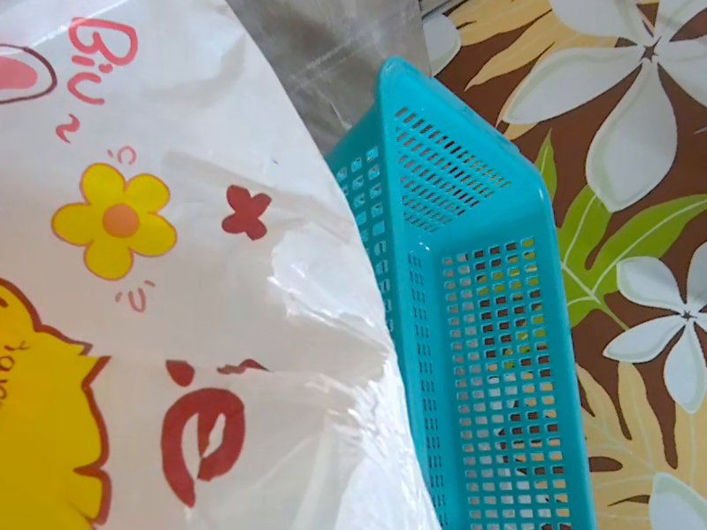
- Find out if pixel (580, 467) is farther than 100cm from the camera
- No
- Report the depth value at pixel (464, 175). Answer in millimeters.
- About 491mm
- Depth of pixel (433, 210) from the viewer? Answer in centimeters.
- About 52.5cm
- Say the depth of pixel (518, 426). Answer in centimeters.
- About 50.7cm
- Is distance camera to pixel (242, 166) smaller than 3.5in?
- No
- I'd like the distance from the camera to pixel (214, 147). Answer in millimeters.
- About 187mm
